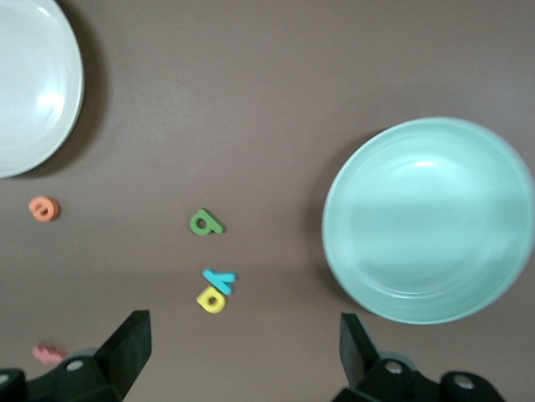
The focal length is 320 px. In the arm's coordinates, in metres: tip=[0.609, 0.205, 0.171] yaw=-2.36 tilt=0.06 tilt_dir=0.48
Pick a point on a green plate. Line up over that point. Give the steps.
Green plate: pixel (430, 220)
Where the gripper would land: (267, 242)
Gap right in the image ≈ 0.165 m
Gap up in the image ≈ 0.023 m
Image right, in the arm's axes = (cos(yaw), sin(yaw)) = (cos(-2.36), sin(-2.36)) = (-0.710, -0.704)
Image up, in the arm's axes = (-sin(yaw), cos(yaw)) = (0.704, -0.710)
Move = gap right * image right + gap up * image up = 0.165 * (-0.710, -0.704) + 0.023 * (0.704, -0.710) = (-0.101, -0.132) m
New position = tip + move = (0.609, 0.205) + (-0.101, -0.132) = (0.508, 0.073) m
Length of the move = sqrt((-0.101)^2 + (-0.132)^2) = 0.166 m
Lined up already (within 0.02 m)? 0.166 >= 0.02, so no
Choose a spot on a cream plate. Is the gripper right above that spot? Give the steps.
Cream plate: pixel (29, 84)
Where the gripper would land: (267, 242)
Gap right in the image ≈ -0.240 m
Gap up in the image ≈ 0.166 m
Image right, in the arm's axes = (cos(yaw), sin(yaw)) = (cos(-2.36), sin(-2.36)) = (-0.710, -0.704)
Image up, in the arm's axes = (-sin(yaw), cos(yaw)) = (0.704, -0.710)
Move = gap right * image right + gap up * image up = -0.240 * (-0.710, -0.704) + 0.166 * (0.704, -0.710) = (0.287, 0.051) m
New position = tip + move = (0.609, 0.205) + (0.287, 0.051) = (0.896, 0.256) m
Length of the move = sqrt(0.287^2 + 0.051^2) = 0.291 m
Lined up (within 0.02 m)? 0.291 >= 0.02, so no
